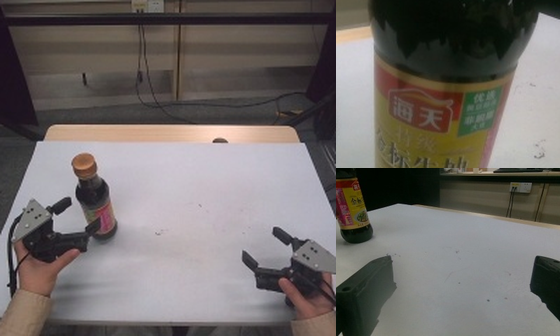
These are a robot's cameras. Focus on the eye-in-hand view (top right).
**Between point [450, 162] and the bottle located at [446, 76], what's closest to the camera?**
The bottle located at [446, 76].

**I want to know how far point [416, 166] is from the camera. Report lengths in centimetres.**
11.0 cm.

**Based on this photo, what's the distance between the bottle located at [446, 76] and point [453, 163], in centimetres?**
4.2 cm.

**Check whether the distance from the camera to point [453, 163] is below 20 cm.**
Yes.

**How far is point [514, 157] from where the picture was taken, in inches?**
9.7 in.

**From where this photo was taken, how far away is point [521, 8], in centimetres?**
8.4 cm.

